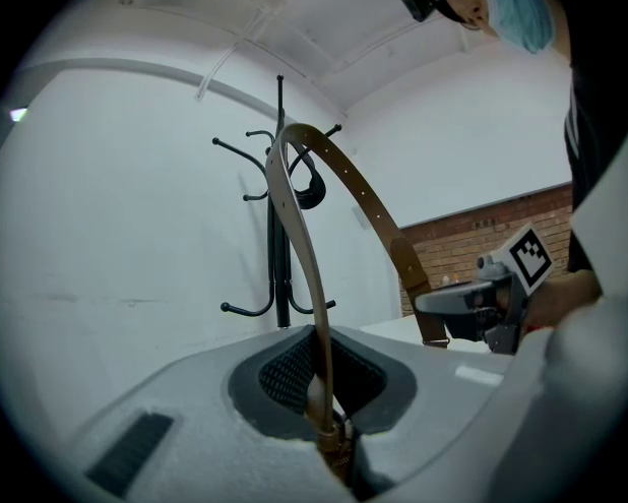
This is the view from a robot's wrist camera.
1. farther from camera: point (190, 202) or point (403, 161)?
That would be point (403, 161).
2. Say how far point (354, 261) is from point (403, 161). No need to be exact.
94 cm or so.
3. Say whether point (439, 137) is located less than 39 cm from the camera that shot this. Reply YES or NO.
NO
